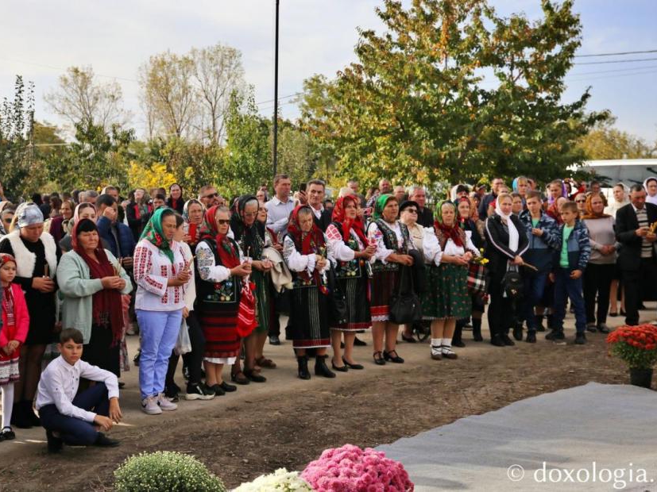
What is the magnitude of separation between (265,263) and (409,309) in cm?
206

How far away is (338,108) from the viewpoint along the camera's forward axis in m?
29.6

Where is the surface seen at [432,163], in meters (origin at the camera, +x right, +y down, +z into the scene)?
(2.74, -2.18, 22.99)

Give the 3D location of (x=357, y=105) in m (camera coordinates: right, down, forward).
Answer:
(0.84, -3.99, 24.84)

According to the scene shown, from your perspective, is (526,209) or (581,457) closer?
(581,457)

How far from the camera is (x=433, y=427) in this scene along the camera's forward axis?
25.6 feet

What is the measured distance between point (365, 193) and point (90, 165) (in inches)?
449

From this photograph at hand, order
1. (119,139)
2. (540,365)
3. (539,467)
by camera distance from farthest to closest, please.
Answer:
(119,139)
(540,365)
(539,467)

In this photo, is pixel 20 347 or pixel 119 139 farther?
pixel 119 139

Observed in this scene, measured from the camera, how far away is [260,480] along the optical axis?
13.1 ft

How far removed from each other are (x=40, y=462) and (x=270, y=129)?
3420 cm

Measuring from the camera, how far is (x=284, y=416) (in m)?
8.03

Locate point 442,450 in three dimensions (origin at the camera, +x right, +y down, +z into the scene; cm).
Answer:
(89, 159, 677)

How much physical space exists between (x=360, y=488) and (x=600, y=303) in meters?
10.0

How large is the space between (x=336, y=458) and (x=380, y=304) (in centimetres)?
622

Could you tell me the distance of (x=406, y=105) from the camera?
2302 centimetres

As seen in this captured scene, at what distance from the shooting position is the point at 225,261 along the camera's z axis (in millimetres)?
8986

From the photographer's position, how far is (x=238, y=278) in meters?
9.08

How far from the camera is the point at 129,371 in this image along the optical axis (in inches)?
396

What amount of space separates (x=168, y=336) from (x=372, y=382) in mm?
2518

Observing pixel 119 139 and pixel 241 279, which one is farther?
pixel 119 139

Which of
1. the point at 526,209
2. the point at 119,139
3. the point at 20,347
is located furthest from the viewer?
the point at 119,139

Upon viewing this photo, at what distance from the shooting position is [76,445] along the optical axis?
6.86m
